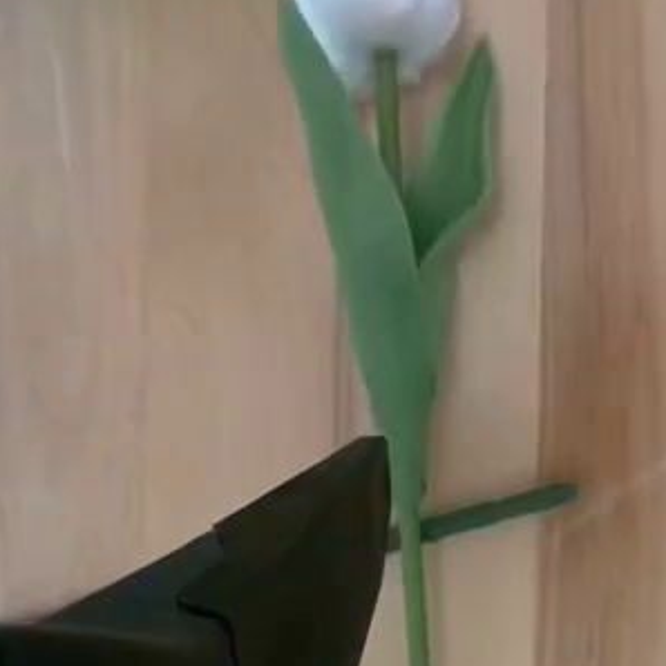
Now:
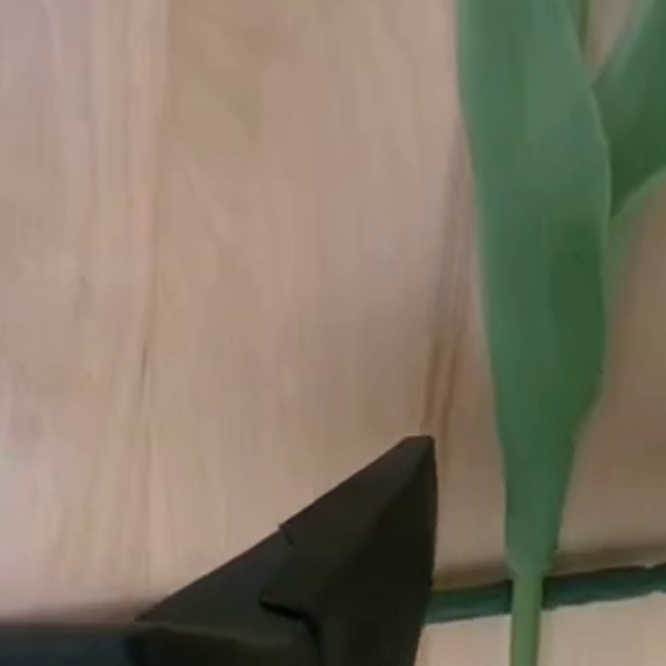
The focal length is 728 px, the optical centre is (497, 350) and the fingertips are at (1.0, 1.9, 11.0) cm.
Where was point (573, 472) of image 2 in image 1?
[433, 443]
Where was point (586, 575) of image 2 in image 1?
[454, 514]
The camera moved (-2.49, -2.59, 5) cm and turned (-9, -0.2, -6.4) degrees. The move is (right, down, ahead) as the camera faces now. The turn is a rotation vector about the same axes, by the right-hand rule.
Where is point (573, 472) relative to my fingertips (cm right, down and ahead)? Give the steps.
Match in image 1: (433, 443)
Lens distortion: small
With the camera's turn undone = (433, 443) rotated by (9, 0.2, 6.4) degrees = (432, 321)
Shift in y = 321 - 472 = -151 px
Pixels from centre = 321 - 350 = -29 px
Depth = (focal length * move down - pixels from centre * move ahead) / shift = (728 * (-2.59) - (-29) * 5) / (-151) = (-1885.52 - (-145)) / (-151) = -1740.52 / (-151) = 11.5 cm
Right of the camera = (x - centre x) * depth / focal length = (573 - 497) * 11.5 / 728 = 1.2 cm
Down from the camera = (y - centre y) * depth / focal length = (472 - 350) * 11.5 / 728 = 1.9 cm
From the fingertips = (right, down, depth) - fingertips = (1.2, 1.9, 11.5) - (1.0, 1.9, 11.0) = (0.2, 0.0, 0.5) cm
Would the fingertips close on that exact spot? maybe
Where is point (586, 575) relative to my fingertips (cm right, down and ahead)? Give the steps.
Match in image 1: (454, 514)
Lens distortion: small
With the camera's turn undone = (454, 514) rotated by (9, 0.2, 6.4) degrees = (446, 392)
Shift in y = 392 - 575 = -183 px
Pixels from centre = 392 - 350 = 42 px
Depth = (focal length * move down - pixels from centre * move ahead) / shift = (728 * (-2.59) - 42 * 5) / (-183) = (-1885.52 - 210) / (-183) = -2095.52 / (-183) = 11.5 cm
Right of the camera = (x - centre x) * depth / focal length = (586 - 497) * 11.5 / 728 = 1.4 cm
Down from the camera = (y - centre y) * depth / focal length = (575 - 350) * 11.5 / 728 = 3.6 cm
From the fingertips = (right, down, depth) - fingertips = (1.4, 3.6, 11.5) - (1.0, 1.9, 11.0) = (0.4, 1.7, 0.5) cm
Would the fingertips close on that exact spot? maybe
